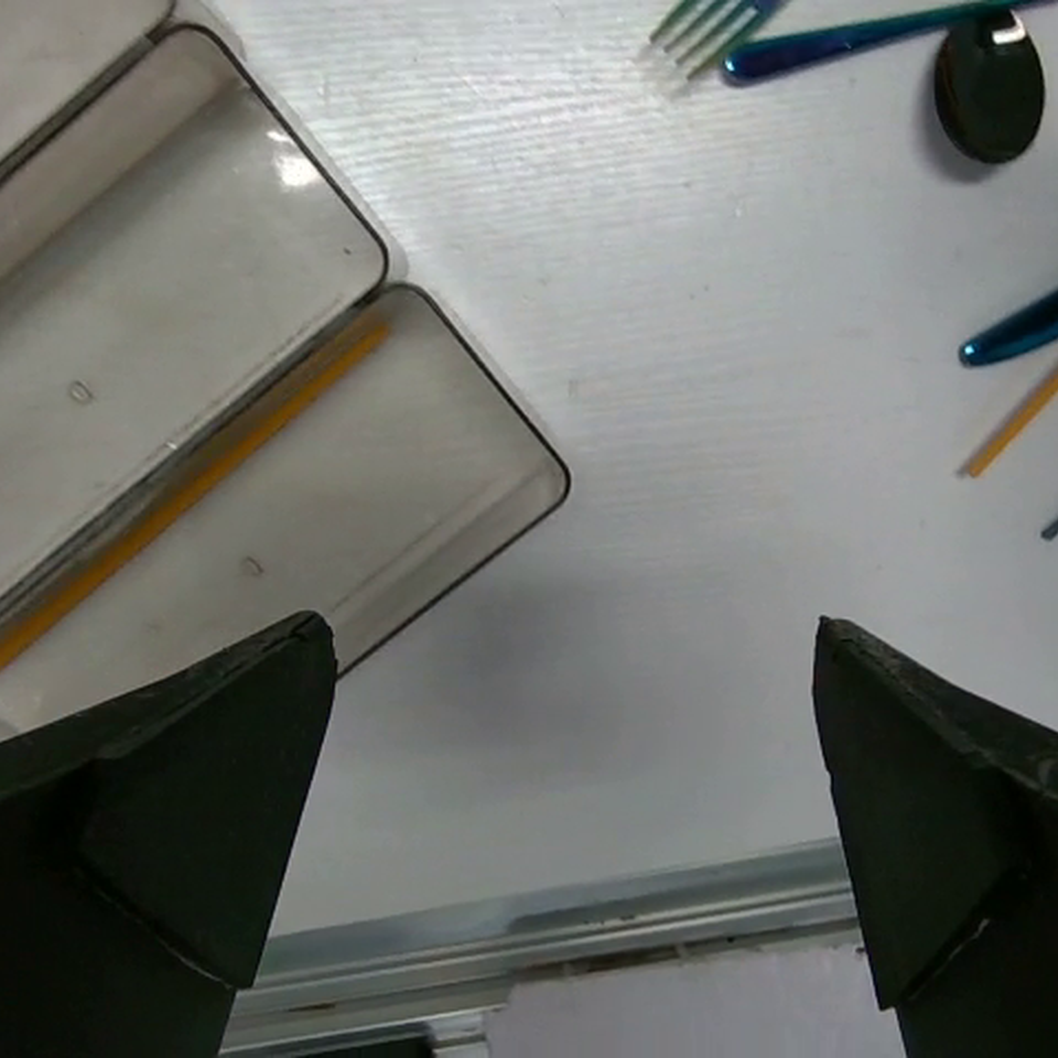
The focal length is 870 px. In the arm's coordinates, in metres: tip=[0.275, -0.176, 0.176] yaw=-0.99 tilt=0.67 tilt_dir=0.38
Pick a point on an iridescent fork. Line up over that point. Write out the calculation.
Iridescent fork: at (702, 38)
Going straight down, the gripper lands at: (518, 476)
Gap right in the image ≈ 0.062 m
Gap up in the image ≈ 0.144 m
Image right, in the arm's axes = (cos(yaw), sin(yaw)) = (cos(-0.99), sin(-0.99)) = (0.549, -0.836)
Image up, in the arm's axes = (-sin(yaw), cos(yaw)) = (0.836, 0.549)
Move = gap right · image right + gap up · image up = 0.062 · (0.549, -0.836) + 0.144 · (0.836, 0.549) = (0.154, 0.027) m
New position = tip + move = (0.275, -0.176) + (0.154, 0.027) = (0.429, -0.149) m
Distance to move = √(0.154² + 0.027²) = 0.156 m
Lined up before moving (within 0.02 m)? 0.156 ≥ 0.02, so no
